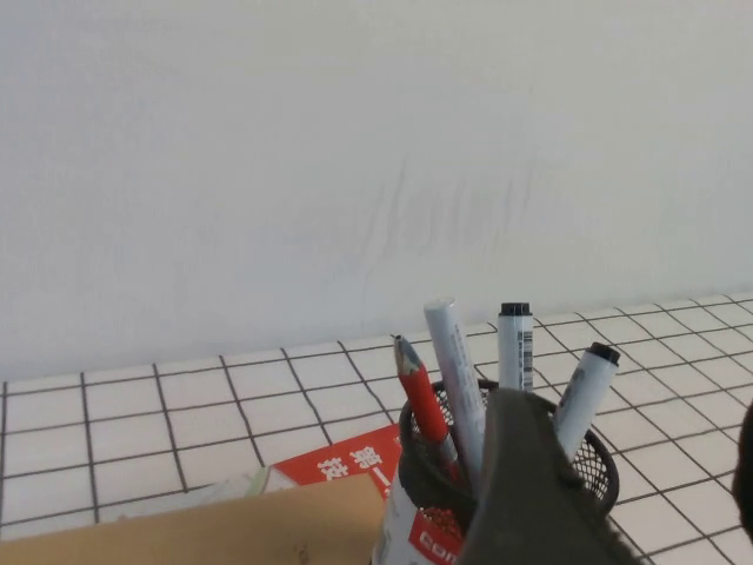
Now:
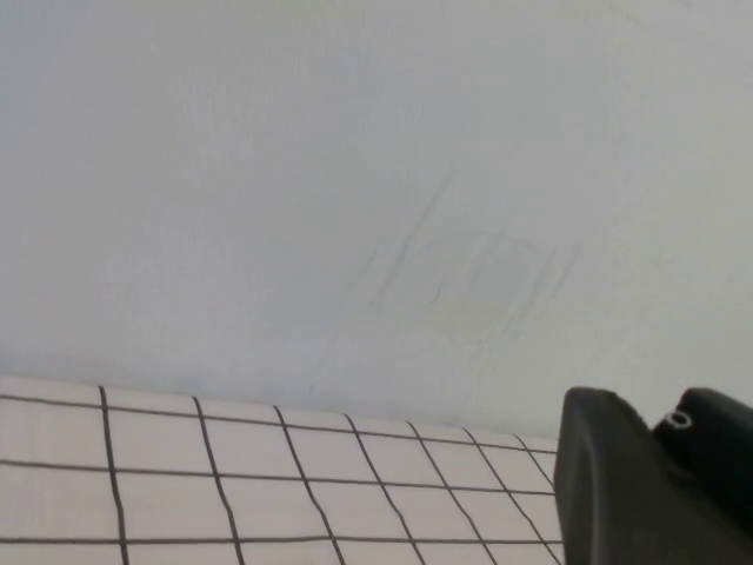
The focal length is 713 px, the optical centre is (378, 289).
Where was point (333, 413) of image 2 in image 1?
[382, 336]
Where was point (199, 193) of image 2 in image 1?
[239, 217]
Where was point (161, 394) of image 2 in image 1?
[259, 351]
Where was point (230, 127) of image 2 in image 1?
[244, 170]
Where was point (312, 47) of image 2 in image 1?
[278, 103]
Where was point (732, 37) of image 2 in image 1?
out of view
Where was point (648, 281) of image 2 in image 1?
[599, 173]
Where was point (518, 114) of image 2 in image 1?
[439, 93]
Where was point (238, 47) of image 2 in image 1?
[231, 121]
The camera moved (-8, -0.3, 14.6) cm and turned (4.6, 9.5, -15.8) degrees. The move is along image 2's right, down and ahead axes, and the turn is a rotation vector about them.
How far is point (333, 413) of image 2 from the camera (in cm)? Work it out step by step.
In image 1: (382, 336)
Lens distortion: small
Corrected for the turn = (382, 336) rotated by (-4.6, -9.5, 15.8) degrees = (242, 377)
Parallax in x = 242 - 333 = -91 px
Pixels from centre = 242 - 378 = -136 px
Depth = (focal length * move right - pixels from centre * move ahead) / parallax = (713 * (-8) - (-136) * 14.6) / (-91) = (-5704 - (-1985.6)) / (-91) = -3718.4 / (-91) = 40.9 cm
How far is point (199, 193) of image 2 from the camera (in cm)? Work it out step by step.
In image 1: (239, 217)
Lens distortion: small
Corrected for the turn = (239, 217) rotated by (-4.6, -9.5, 15.8) degrees = (132, 219)
Parallax in x = 132 - 199 = -67 px
Pixels from centre = 132 - 378 = -246 px
Depth = (focal length * move right - pixels from centre * move ahead) / parallax = (713 * (-8) - (-246) * 14.6) / (-67) = (-5704 - (-3591.6)) / (-67) = -2112.4 / (-67) = 31.5 cm
